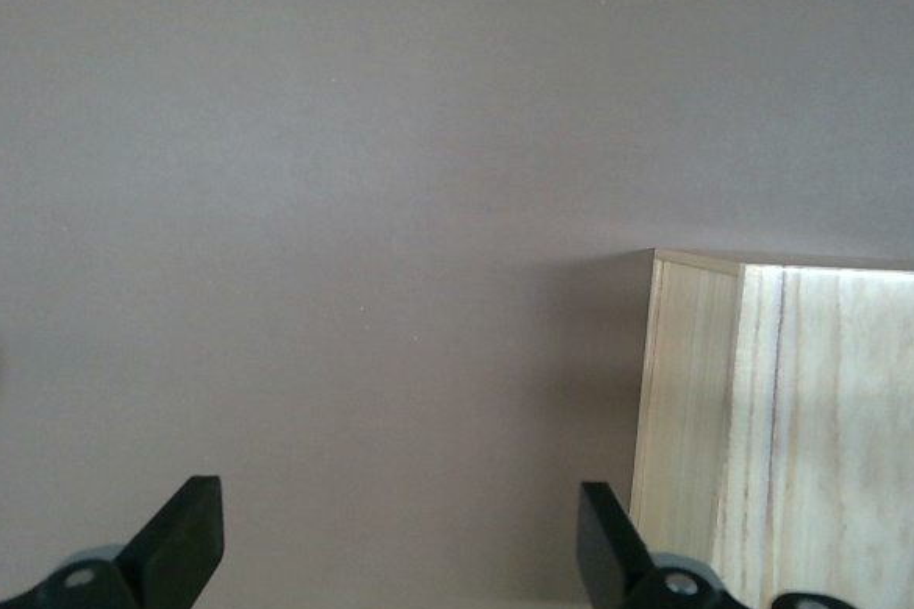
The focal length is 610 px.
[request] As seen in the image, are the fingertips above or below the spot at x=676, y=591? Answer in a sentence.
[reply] The fingertips appear above the spot at x=676, y=591 in the image.
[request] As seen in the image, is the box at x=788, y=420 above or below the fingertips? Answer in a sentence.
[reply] The box at x=788, y=420 appears above the fingertips in the image.
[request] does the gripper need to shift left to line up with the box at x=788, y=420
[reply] nope
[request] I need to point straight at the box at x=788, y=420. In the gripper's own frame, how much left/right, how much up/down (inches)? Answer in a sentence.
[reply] It's 10.5in to the right and 2.3in down in the gripper's frame.
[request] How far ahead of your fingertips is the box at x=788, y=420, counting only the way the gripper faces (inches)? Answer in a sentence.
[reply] In the gripper's forward direction, the gap from the tips to the box at x=788, y=420 measures 10.7in.
